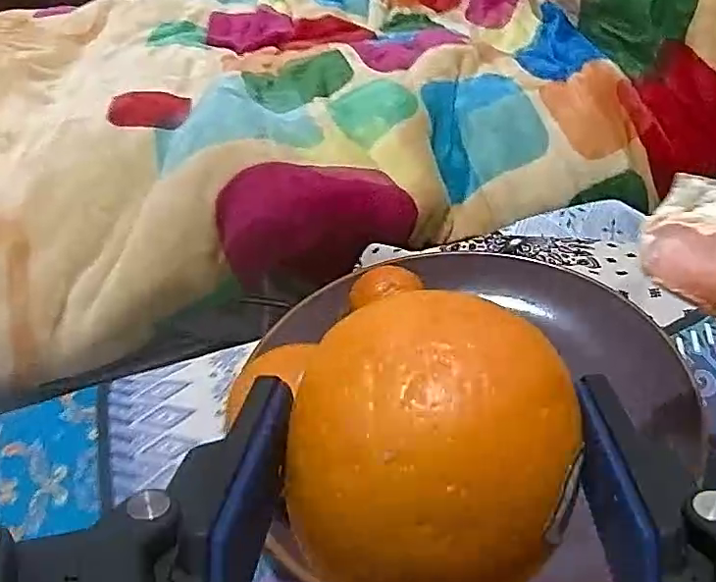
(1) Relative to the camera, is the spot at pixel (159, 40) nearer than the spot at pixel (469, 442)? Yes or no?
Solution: no
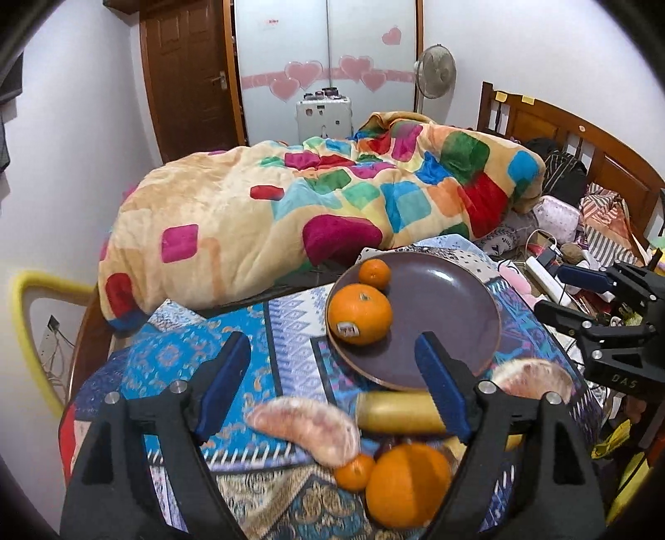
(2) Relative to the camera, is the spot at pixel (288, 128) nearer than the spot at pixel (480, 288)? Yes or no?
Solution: no
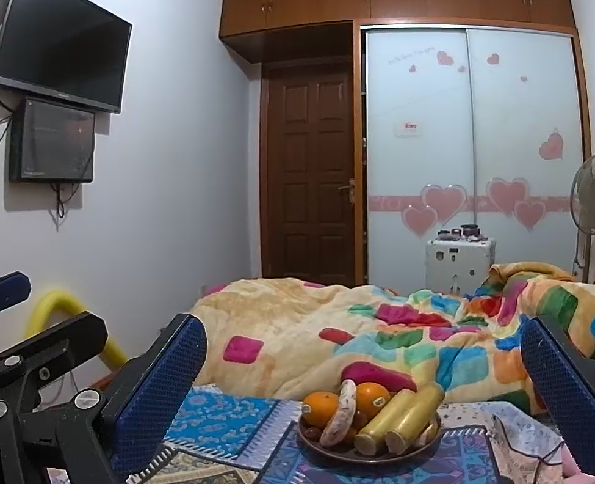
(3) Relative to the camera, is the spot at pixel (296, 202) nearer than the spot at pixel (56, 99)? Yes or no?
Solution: no
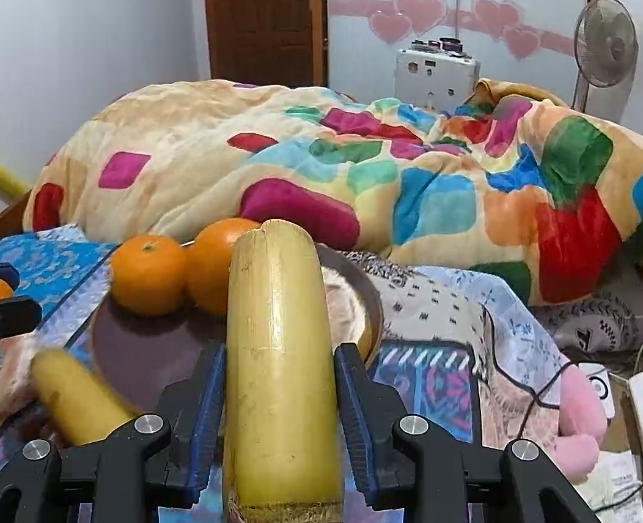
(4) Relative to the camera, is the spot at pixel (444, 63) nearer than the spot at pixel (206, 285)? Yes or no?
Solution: no
